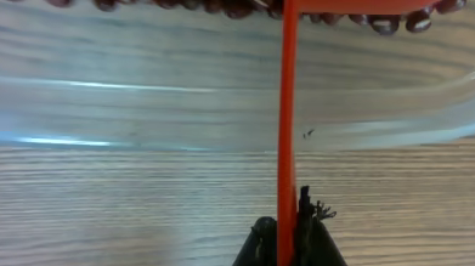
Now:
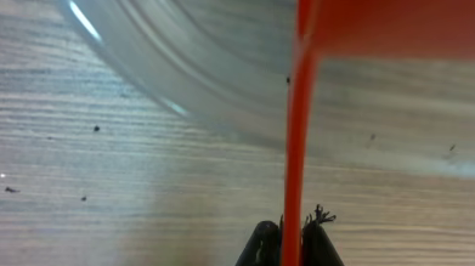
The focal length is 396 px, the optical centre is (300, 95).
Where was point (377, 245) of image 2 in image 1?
hidden
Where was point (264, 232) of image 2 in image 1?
on the gripper
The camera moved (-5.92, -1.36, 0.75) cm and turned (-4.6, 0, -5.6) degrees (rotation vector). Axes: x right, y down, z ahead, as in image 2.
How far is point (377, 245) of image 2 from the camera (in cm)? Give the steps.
Match in image 1: hidden, so can't triangulate
Estimated depth: about 25.3 cm
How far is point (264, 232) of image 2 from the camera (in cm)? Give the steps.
Match in image 1: it moves with the camera, so can't triangulate
Estimated depth: about 8.4 cm
